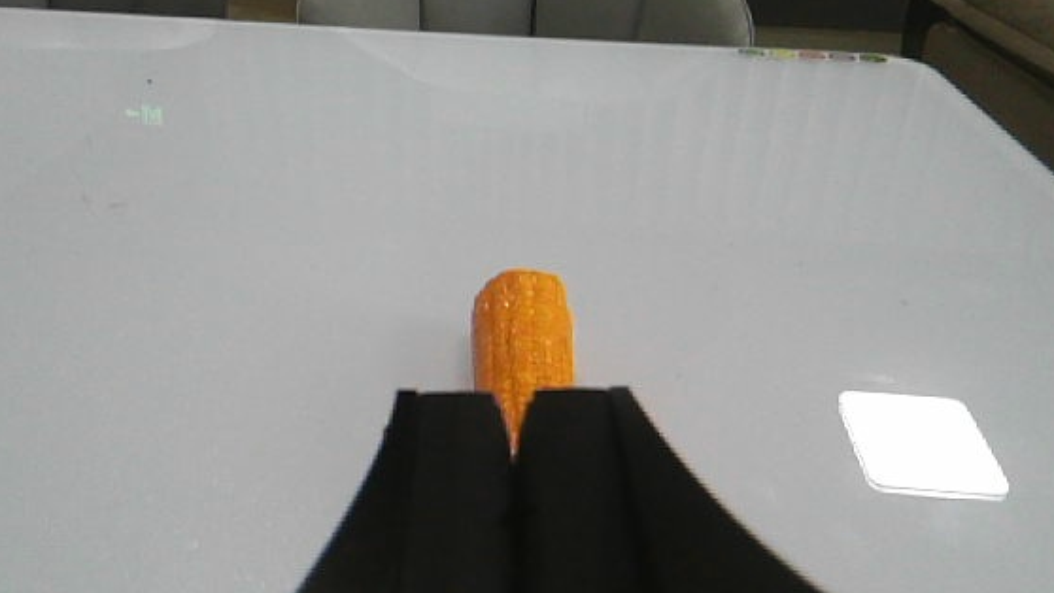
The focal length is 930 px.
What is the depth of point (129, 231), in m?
0.523
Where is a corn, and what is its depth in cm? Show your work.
Pixel: (520, 314)
Edges: (475, 362), (571, 358)
Span in pixels = √((571 - 475)² + (362 - 358)²) = 96 px
True span ≈ 3.8 cm
Depth = focal length · true span / span in pixels = 930 · 3.8 / 96 = 36.8 cm
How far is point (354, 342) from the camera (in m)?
0.437
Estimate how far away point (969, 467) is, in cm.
38.1
